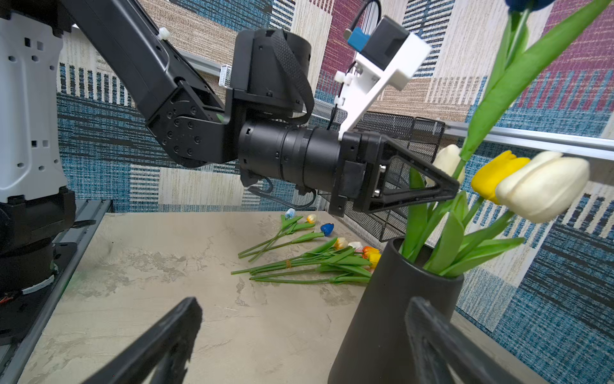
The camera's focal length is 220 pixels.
### For alignment with the yellow tulip at (506, 163), what lateral step should the arm take in millimetres? Use a full sentence.
Seen from the wrist camera, the yellow tulip at (506, 163) is offset from the fingertips by 180 mm right.

### You're looking through the wrist camera. How would you move to aim straight at the black vase in millimetres? Use a full sentence.
For a straight-on approach to the black vase, shift the end effector 72 mm right and 149 mm down.

### How far away does the yellow tulip at (506, 163) sit from the point where this was shot in millimetres? Use a full sentence.
The camera depth at the yellow tulip at (506, 163) is 189 mm.

